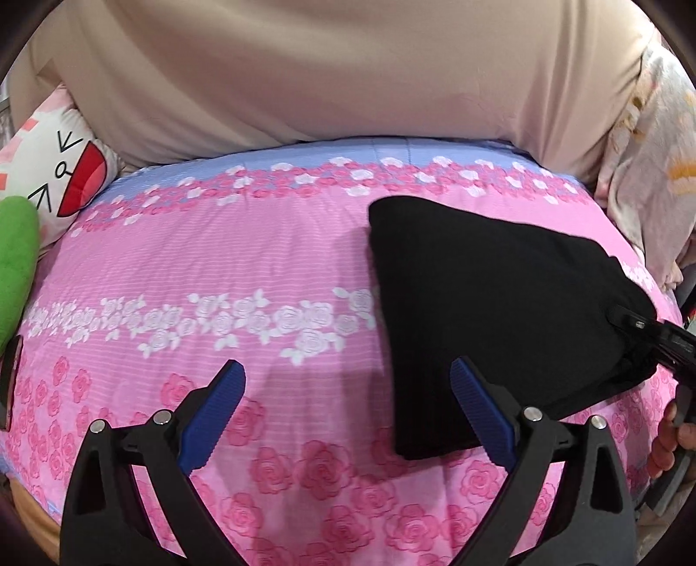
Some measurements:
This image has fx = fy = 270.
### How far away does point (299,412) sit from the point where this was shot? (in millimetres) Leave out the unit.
168

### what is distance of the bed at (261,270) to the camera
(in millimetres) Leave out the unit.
261

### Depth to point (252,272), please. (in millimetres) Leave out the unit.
259

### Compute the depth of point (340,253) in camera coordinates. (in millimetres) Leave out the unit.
277

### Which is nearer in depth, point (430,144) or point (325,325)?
point (325,325)

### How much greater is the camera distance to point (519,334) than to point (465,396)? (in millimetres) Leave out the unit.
61

